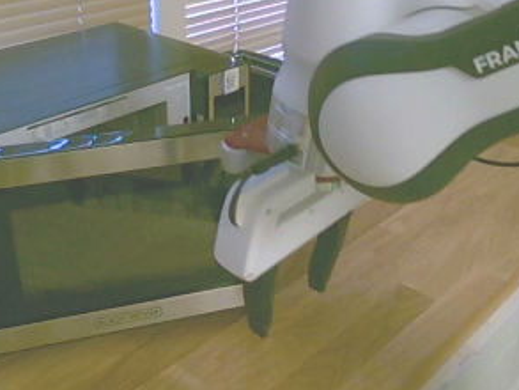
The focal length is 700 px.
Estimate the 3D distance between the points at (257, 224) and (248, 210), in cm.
1.2
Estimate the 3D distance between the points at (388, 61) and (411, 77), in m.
0.016
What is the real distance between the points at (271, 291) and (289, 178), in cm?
11.5
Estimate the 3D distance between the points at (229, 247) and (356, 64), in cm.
19.9
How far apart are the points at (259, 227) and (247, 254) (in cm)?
2.3
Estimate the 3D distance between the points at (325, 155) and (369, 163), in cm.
3.2
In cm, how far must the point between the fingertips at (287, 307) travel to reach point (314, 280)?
4.1
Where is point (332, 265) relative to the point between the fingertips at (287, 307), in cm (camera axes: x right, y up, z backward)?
4.3, 3.8, -0.8
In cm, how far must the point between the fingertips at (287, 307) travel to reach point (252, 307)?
6.1
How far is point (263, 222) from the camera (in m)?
0.513
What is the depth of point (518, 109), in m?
0.348
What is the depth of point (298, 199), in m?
0.541
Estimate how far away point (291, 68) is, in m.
0.514
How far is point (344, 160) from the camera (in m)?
0.401
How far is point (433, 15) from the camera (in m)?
0.447
